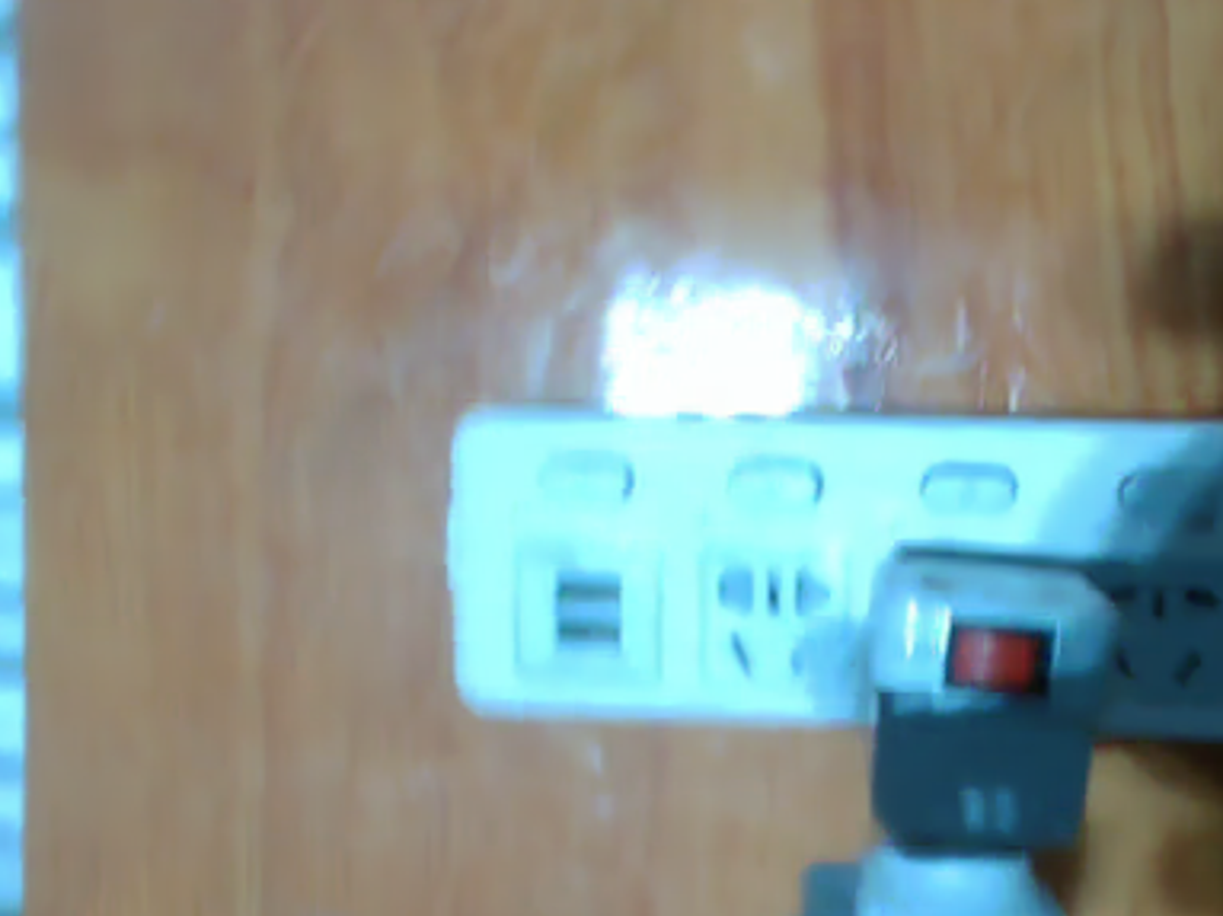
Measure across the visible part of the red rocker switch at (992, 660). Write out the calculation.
Physical size: about 1.7 cm
Endpoints: (949, 660), (1048, 660)
Apparent size = 1048 - 949 = 99 px
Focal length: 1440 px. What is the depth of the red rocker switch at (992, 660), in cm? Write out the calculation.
Distance = focal length * physical size / apparent size = 1440 * 1.7 / 99 = 24.7 cm
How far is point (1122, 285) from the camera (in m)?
0.332
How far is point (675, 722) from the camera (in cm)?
35.6
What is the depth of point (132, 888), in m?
0.373
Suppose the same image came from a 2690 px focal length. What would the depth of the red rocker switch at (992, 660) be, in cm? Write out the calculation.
Distance = focal length * physical size / apparent size = 2690 * 1.7 / 99 = 46.2 cm
